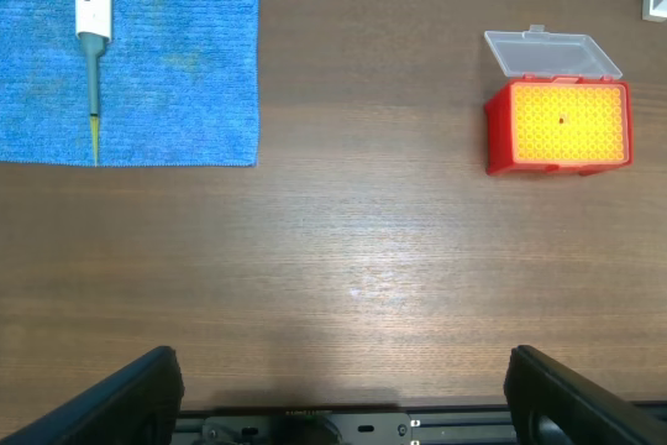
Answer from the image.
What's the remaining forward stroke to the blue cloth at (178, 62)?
37.4 cm
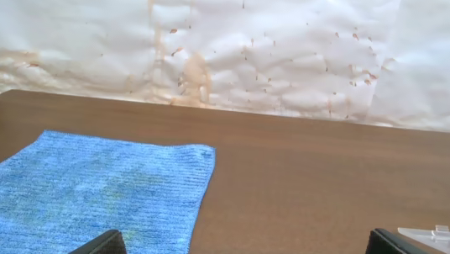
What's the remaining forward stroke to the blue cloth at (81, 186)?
21.2 cm
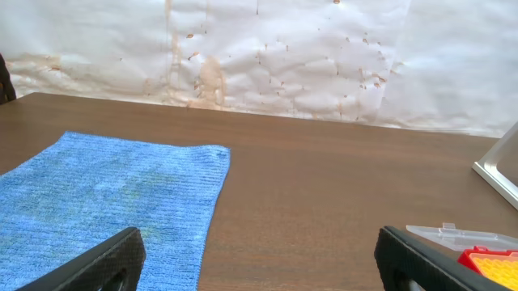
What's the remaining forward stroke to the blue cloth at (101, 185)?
21.2 cm
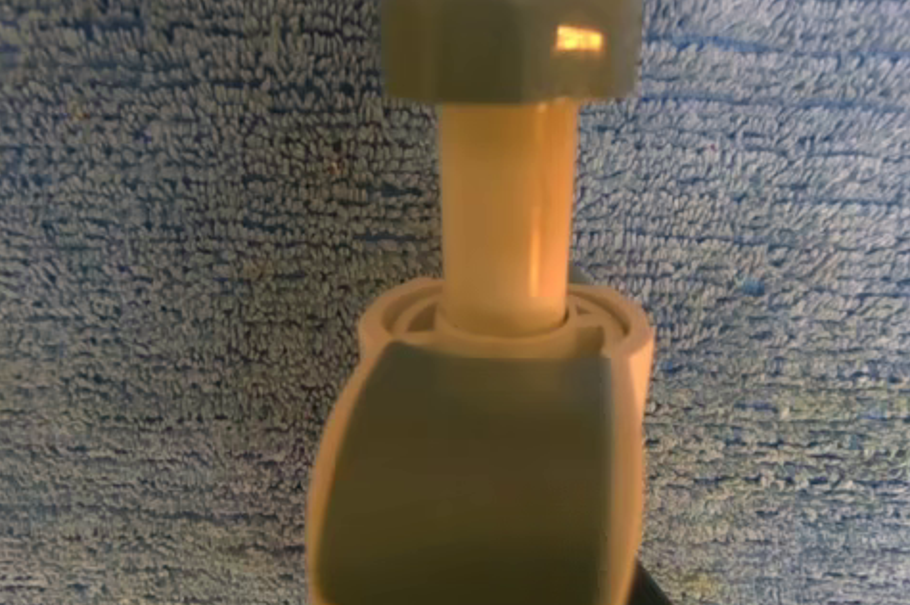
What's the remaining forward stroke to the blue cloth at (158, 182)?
3.5 cm
